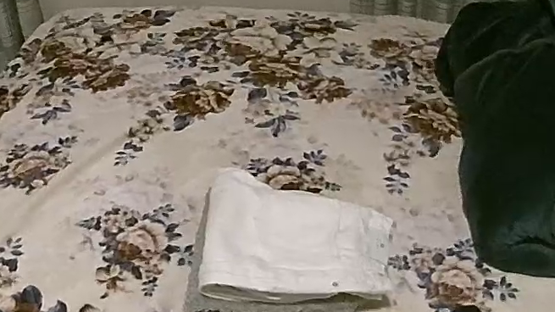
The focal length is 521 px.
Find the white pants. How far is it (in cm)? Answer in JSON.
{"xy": [295, 247], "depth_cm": 75.6}
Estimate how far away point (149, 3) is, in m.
1.885
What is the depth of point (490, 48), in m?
0.997
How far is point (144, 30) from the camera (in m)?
1.513
